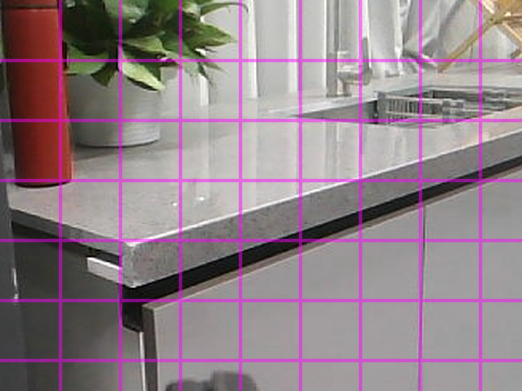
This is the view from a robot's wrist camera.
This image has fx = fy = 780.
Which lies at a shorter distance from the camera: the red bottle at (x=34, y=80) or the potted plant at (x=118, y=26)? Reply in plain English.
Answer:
The red bottle is nearer.
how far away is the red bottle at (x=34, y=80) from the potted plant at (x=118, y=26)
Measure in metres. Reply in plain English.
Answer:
It comes to 0.200 meters.
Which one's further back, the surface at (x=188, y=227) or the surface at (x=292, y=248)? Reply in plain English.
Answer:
The farther one is the surface at (x=292, y=248).
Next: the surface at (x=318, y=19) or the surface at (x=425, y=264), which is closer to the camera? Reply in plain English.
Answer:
The surface at (x=425, y=264) is closer.
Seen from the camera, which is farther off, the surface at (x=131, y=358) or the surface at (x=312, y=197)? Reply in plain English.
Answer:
The farther one is the surface at (x=312, y=197).
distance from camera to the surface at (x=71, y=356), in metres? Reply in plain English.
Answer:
Its depth is about 0.812 meters.
